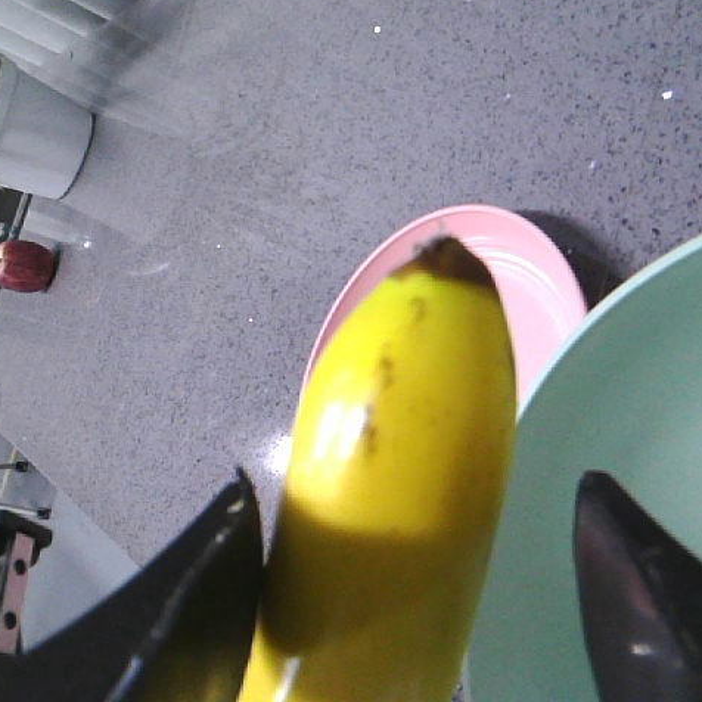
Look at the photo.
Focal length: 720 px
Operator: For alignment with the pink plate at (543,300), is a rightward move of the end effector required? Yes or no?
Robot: Yes
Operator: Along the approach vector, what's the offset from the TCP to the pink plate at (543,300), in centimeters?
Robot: Around 21.2 centimeters
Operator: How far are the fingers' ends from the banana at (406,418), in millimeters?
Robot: Around 27 millimeters
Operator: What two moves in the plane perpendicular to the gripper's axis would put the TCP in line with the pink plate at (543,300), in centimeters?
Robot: 6.3 centimeters to the right / 3.0 centimeters down
